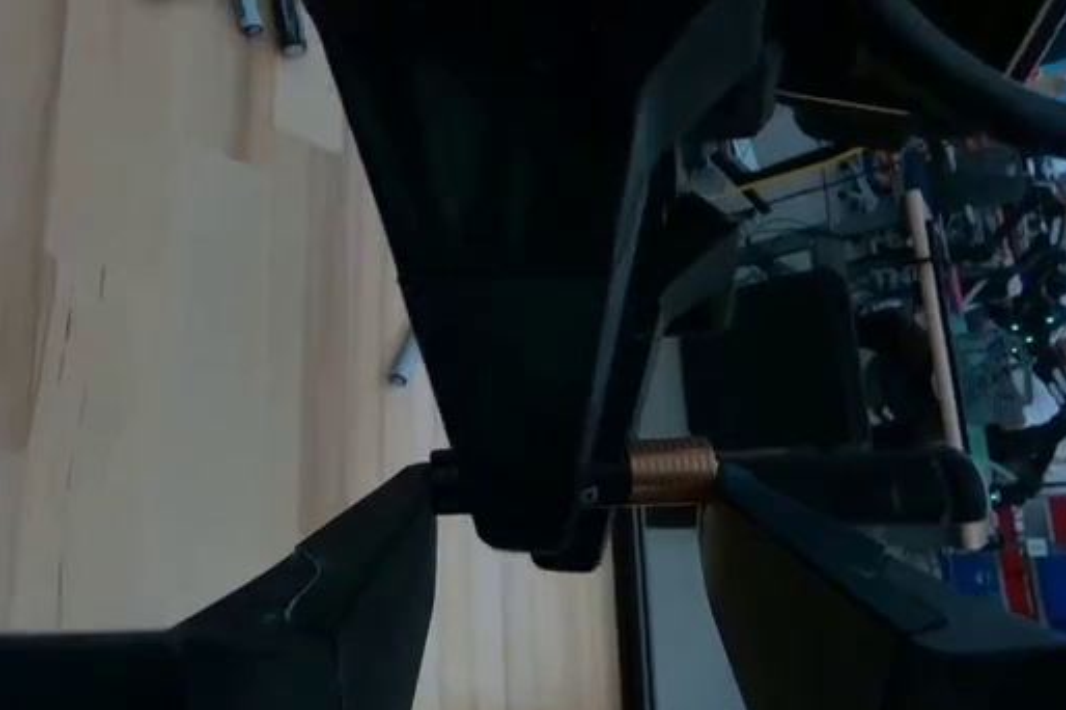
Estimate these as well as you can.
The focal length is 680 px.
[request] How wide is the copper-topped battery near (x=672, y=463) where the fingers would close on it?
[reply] 1.3 cm
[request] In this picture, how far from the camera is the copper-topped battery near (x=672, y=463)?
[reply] 9.7 cm
